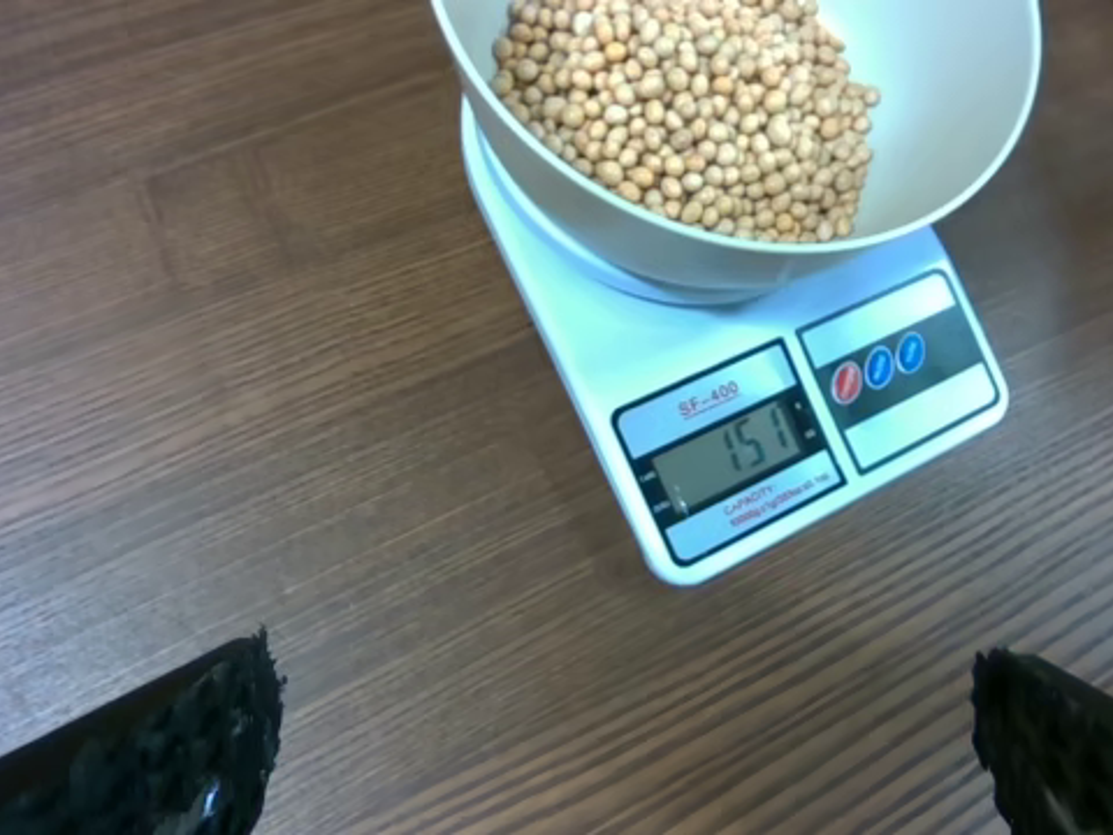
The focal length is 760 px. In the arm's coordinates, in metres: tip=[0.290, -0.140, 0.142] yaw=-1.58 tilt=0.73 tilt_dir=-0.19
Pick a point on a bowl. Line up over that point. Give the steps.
Bowl: pixel (947, 54)
Going straight down, the gripper lands at: (563, 647)
Error right in the image ≈ 0.107 m
Error up in the image ≈ 0.181 m
Image right, in the arm's axes = (cos(yaw), sin(yaw)) = (cos(-1.58), sin(-1.58)) = (-0.009, -1.000)
Image up, in the arm's axes = (-sin(yaw), cos(yaw)) = (1.000, -0.009)
Move = error right × image right + error up × image up = 0.107 × (-0.009, -1.000) + 0.181 × (1.000, -0.009) = (0.180, -0.109) m
Goal = tip + move = (0.290, -0.140) + (0.180, -0.109) = (0.470, -0.249) m
Distance to move = √(0.180² + (-0.109)²) = 0.210 m
Lined up before the move (within 0.02 m)? 0.210 ≥ 0.02, so no
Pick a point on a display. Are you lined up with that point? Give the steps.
Display: pixel (750, 444)
Going straight down, the gripper lands at: (563, 647)
Error right in the image ≈ 0.058 m
Error up in the image ≈ 0.067 m
Image right, in the arm's axes = (cos(yaw), sin(yaw)) = (cos(-1.58), sin(-1.58)) = (-0.009, -1.000)
Image up, in the arm's axes = (-sin(yaw), cos(yaw)) = (1.000, -0.009)
Move = error right × image right + error up × image up = 0.058 × (-0.009, -1.000) + 0.067 × (1.000, -0.009) = (0.066, -0.059) m
Goal = tip + move = (0.290, -0.140) + (0.066, -0.059) = (0.356, -0.199) m
Distance to move = √(0.066² + (-0.059)²) = 0.089 m
Lined up (within 0.02 m)? 0.089 ≥ 0.02, so no
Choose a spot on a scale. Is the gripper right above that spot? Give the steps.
Scale: pixel (766, 402)
Going straight down, the gripper lands at: (563, 647)
Error right in the image ≈ 0.063 m
Error up in the image ≈ 0.081 m
Image right, in the arm's axes = (cos(yaw), sin(yaw)) = (cos(-1.58), sin(-1.58)) = (-0.009, -1.000)
Image up, in the arm's axes = (-sin(yaw), cos(yaw)) = (1.000, -0.009)
Move = error right × image right + error up × image up = 0.063 × (-0.009, -1.000) + 0.081 × (1.000, -0.009) = (0.080, -0.064) m
Goal = tip + move = (0.290, -0.140) + (0.080, -0.064) = (0.370, -0.204) m
Distance to move = √(0.080² + (-0.064)²) = 0.102 m
Lined up (within 0.02 m)? 0.102 ≥ 0.02, so no
